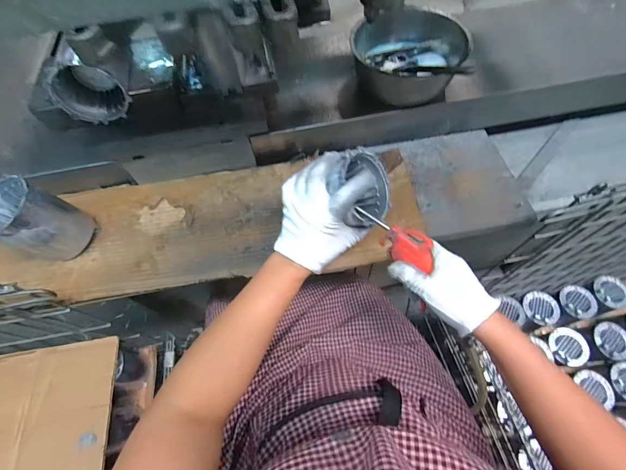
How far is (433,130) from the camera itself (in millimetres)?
603

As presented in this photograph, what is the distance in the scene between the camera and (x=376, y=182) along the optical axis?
446 mm

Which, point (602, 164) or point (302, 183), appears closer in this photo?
point (302, 183)

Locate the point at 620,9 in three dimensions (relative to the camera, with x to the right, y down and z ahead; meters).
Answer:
(0.613, -0.451, 0.646)

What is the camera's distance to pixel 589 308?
83.3 centimetres

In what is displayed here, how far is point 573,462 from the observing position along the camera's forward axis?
0.309 metres

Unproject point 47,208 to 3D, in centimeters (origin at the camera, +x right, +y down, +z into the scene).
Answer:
(-37.2, -3.7, 44.9)

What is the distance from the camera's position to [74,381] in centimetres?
56.5

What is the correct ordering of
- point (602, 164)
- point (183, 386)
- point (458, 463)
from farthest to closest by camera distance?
point (602, 164)
point (183, 386)
point (458, 463)

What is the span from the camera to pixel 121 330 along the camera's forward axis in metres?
1.231

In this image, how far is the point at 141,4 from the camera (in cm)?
28.7

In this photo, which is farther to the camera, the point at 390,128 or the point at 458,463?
the point at 390,128

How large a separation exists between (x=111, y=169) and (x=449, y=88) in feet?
1.987

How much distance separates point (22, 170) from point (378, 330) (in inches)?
25.73

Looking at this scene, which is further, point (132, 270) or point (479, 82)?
point (479, 82)

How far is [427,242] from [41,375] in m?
0.696

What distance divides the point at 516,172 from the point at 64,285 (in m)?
0.808

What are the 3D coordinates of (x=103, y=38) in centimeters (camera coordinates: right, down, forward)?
(-20.0, -18.8, 30.5)

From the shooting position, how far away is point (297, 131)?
1.871ft

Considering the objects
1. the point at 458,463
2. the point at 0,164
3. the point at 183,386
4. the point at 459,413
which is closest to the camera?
the point at 458,463

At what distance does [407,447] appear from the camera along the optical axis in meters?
0.266

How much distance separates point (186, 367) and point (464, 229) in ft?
1.424

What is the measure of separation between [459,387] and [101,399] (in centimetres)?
61.4
